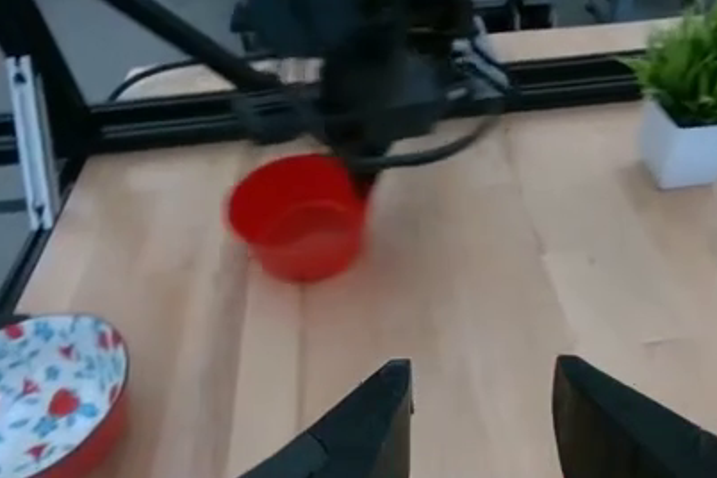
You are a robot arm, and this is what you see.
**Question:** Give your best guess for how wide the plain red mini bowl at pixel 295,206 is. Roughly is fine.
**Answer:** My estimate is 10 cm.

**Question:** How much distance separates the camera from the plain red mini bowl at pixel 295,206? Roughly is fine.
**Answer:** The depth is 49 cm.

